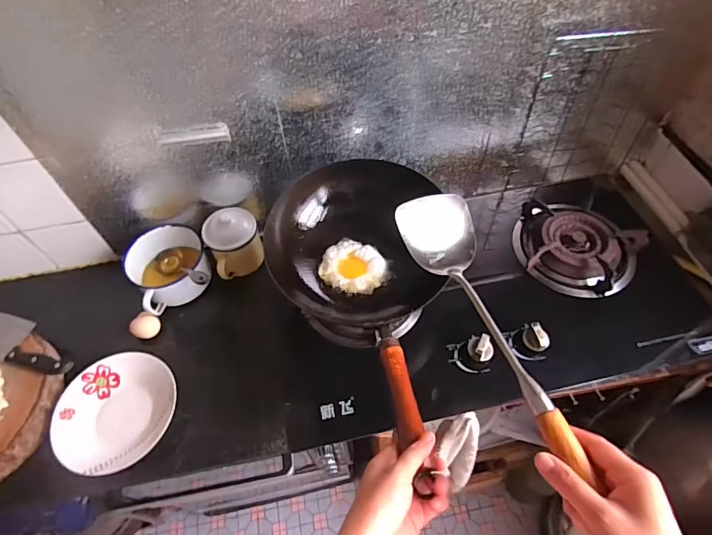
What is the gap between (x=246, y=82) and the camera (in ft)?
2.201

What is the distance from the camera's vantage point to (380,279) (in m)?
0.704

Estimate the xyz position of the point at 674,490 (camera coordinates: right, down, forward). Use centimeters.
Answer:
(74.7, 52.4, 102.4)

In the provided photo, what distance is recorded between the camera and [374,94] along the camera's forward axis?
2.405ft

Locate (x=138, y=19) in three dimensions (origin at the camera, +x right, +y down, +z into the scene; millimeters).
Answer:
(-285, -324, 570)

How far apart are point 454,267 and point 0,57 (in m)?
0.654

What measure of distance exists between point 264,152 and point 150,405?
47.8cm

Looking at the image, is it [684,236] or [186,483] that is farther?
[186,483]

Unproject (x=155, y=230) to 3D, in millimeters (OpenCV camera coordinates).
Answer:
(-394, -73, 855)

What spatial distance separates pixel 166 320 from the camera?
0.855 metres

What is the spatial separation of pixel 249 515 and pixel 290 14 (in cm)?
130.1

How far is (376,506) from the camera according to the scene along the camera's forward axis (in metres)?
0.400

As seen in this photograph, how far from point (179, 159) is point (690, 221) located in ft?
3.118

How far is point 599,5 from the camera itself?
2.218 feet

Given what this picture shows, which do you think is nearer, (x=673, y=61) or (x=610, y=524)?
(x=610, y=524)

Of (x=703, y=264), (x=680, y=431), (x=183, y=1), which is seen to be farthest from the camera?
(x=680, y=431)

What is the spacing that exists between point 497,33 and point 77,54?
0.613 m

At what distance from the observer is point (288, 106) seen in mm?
721

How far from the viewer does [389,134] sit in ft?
2.636

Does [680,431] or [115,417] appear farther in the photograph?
[680,431]

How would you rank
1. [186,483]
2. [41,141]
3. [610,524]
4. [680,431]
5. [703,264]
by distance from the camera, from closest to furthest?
[610,524]
[41,141]
[703,264]
[680,431]
[186,483]

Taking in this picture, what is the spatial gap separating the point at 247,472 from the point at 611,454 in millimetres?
1199

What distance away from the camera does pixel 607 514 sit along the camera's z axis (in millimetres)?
332
